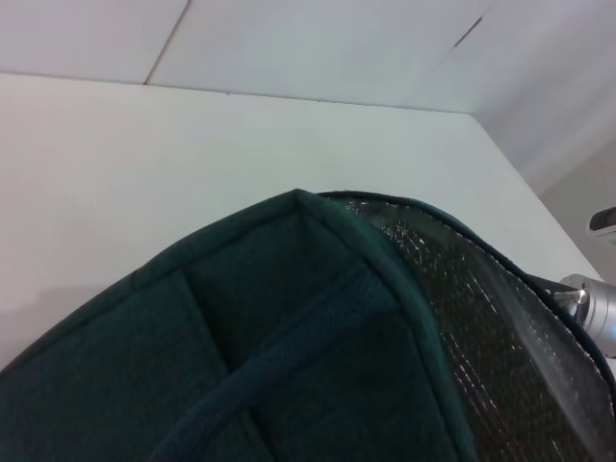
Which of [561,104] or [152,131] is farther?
[561,104]

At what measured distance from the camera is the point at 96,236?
1.251 ft

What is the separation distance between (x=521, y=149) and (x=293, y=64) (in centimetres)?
78.5

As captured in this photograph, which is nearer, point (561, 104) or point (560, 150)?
point (561, 104)

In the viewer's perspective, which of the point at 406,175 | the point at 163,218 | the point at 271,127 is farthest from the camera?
the point at 406,175

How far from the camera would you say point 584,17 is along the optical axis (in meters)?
0.819

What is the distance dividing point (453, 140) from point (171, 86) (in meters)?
0.456

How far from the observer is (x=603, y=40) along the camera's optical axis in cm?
92.6

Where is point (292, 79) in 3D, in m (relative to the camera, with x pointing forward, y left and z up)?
(0.602, 0.010, 0.158)

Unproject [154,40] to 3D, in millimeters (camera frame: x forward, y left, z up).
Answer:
(460, 115, 150)

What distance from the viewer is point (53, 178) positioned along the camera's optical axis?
388mm

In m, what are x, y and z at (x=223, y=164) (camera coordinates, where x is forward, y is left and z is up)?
(0.503, 0.067, 0.059)

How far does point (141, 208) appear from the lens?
0.418 metres

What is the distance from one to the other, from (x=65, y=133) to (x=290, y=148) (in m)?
0.224

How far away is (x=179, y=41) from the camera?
0.475 m

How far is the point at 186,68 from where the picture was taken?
0.508 metres

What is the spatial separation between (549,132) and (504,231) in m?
0.559

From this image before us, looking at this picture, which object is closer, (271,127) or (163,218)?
(163,218)

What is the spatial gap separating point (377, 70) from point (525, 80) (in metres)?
0.359

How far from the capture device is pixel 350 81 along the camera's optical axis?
2.178ft

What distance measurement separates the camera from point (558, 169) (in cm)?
154.1

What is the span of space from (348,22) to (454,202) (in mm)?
268

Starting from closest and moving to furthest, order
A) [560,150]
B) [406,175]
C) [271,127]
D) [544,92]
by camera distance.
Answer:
[271,127]
[406,175]
[544,92]
[560,150]
